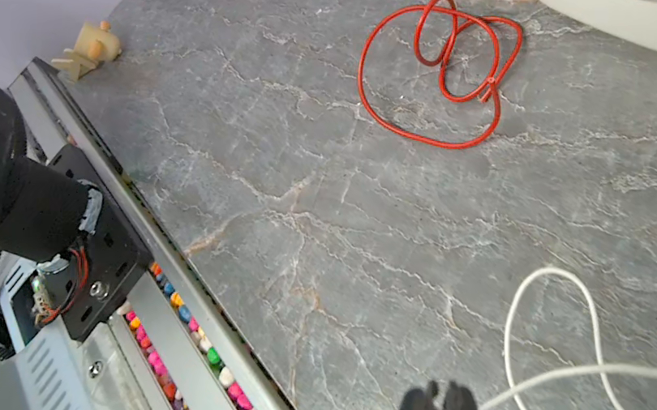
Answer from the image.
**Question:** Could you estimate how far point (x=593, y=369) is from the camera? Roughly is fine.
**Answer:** I'd estimate 23 cm.

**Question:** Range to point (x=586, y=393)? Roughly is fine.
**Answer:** It's roughly 23 cm from the lens.

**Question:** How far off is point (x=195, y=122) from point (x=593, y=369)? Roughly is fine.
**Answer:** Roughly 36 cm in a straight line.

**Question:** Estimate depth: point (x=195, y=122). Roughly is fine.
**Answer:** Roughly 48 cm from the viewpoint.

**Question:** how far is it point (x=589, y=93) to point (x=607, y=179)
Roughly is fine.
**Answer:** Around 5 cm.

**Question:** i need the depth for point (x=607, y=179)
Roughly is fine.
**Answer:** That's 25 cm.

